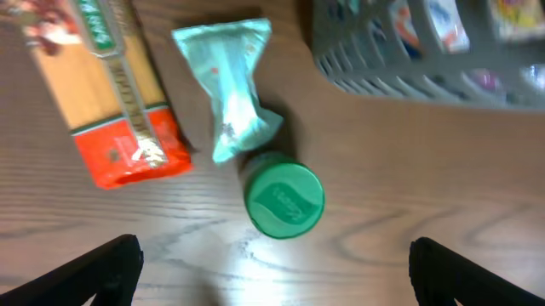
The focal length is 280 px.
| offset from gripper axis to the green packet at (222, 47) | 0.04 m to the left; 0.05 m up. |
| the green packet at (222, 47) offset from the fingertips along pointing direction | 0.18 m. |
